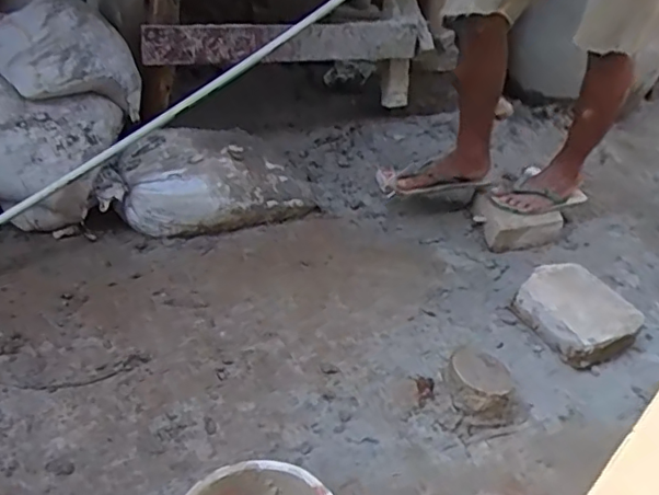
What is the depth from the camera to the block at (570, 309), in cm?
137.9
